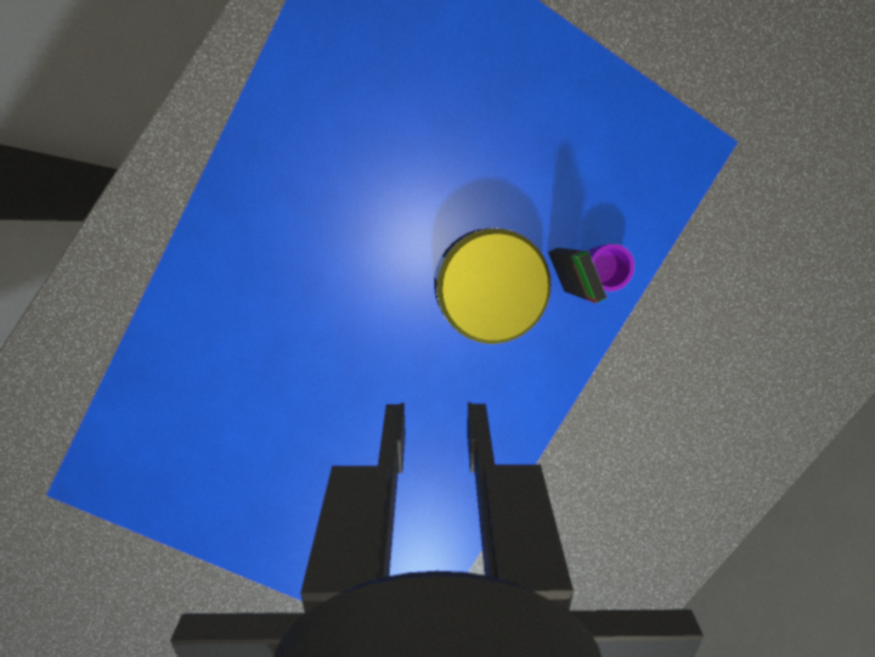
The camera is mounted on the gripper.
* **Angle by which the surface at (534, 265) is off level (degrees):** 0
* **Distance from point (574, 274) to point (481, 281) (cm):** 6.6
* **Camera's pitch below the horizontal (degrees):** 77
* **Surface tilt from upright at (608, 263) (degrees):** 89
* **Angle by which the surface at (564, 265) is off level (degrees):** 90
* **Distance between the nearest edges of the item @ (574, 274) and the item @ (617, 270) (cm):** 0.7
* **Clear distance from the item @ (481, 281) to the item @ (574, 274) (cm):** 1.1
